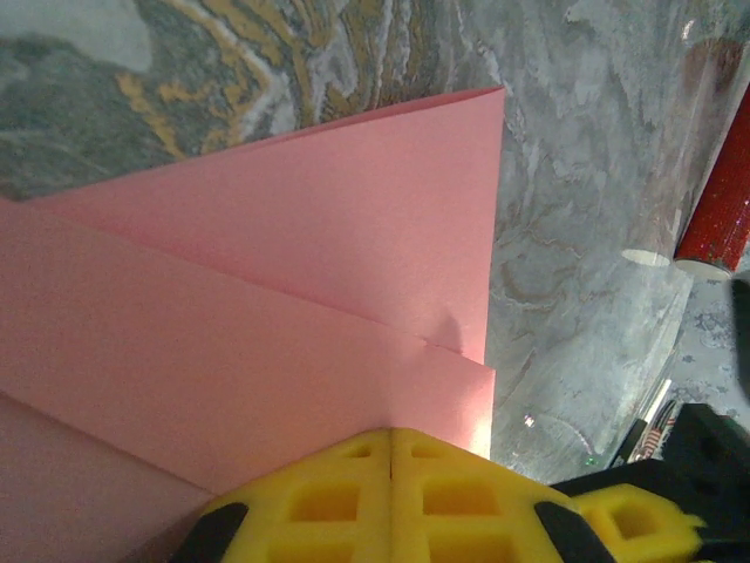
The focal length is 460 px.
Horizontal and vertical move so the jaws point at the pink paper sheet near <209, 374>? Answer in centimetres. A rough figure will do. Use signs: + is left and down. (+2, -4)
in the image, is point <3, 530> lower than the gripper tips yes
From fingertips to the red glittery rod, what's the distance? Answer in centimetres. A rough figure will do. 34
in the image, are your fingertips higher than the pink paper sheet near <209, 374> no
